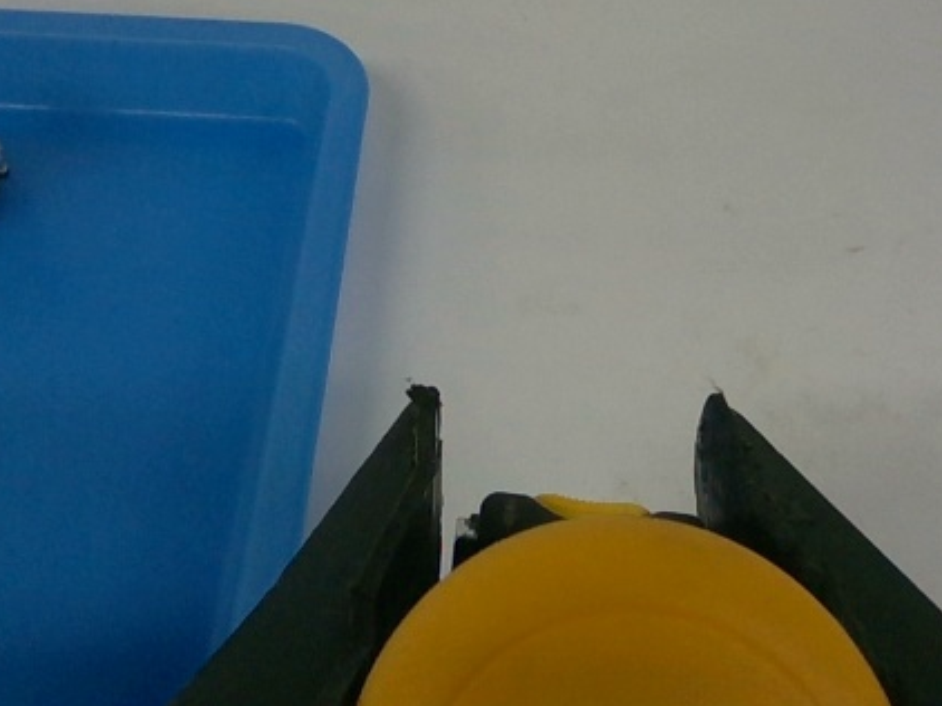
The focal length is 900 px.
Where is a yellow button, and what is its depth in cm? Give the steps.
Pixel: (592, 631)
Opposite edges: (398, 630), (840, 630)
Apparent span = 840 - 398 = 442 px
Real span ≈ 3.2 cm
Distance from the camera = focal length · real span / apparent span = 900 · 3.2 / 442 = 6.5 cm
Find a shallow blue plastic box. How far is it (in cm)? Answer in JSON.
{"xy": [36, 425], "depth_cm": 26.6}
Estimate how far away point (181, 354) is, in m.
0.281
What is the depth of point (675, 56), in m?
0.381
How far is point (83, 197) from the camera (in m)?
0.316
